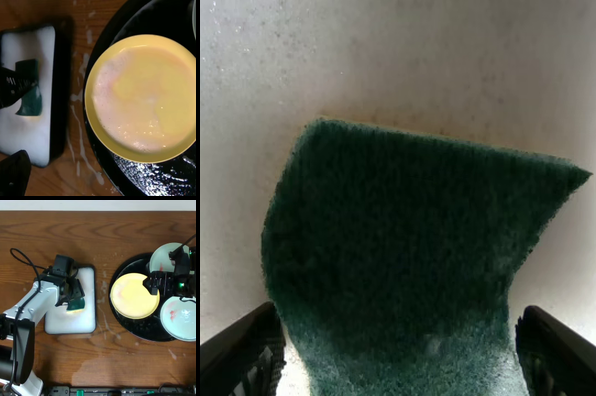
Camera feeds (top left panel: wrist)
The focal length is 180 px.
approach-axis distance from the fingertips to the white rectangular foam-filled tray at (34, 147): 19.9 centimetres.
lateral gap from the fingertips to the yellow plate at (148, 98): Right 5.5 centimetres.
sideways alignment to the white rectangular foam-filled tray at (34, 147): Left 15.2 centimetres.
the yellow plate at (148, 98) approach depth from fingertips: 16.9 centimetres.
